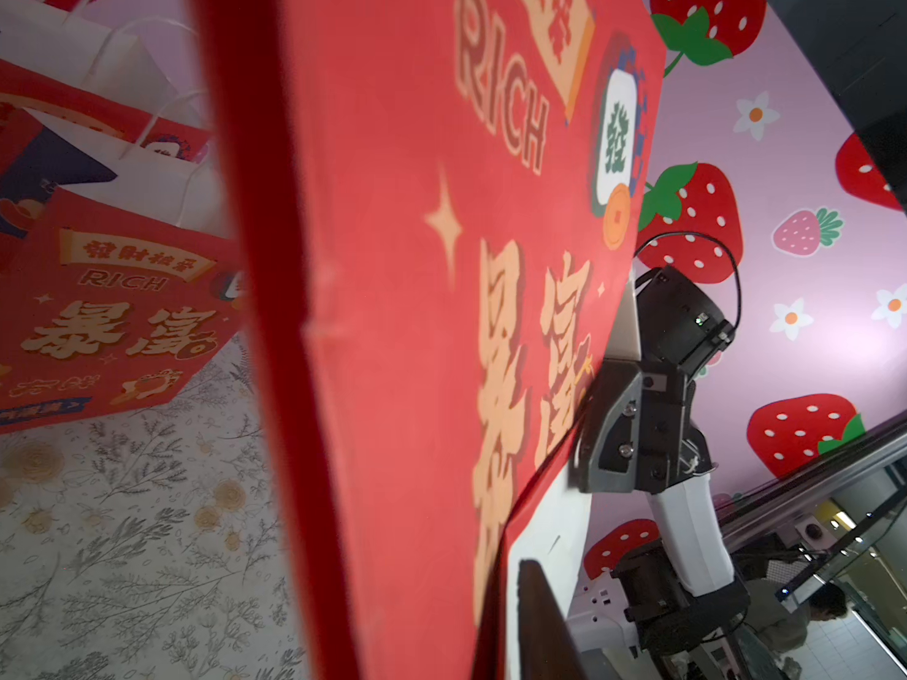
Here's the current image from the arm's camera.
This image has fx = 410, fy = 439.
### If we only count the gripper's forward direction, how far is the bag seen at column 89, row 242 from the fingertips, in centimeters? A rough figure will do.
22 cm

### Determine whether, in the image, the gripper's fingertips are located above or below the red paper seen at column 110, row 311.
below

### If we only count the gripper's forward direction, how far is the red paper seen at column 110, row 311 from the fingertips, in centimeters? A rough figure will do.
25 cm

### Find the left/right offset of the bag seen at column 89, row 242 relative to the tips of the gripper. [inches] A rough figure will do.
left: 11 in

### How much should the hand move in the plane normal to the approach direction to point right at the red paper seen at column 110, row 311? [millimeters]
left: 324 mm, then down: 47 mm

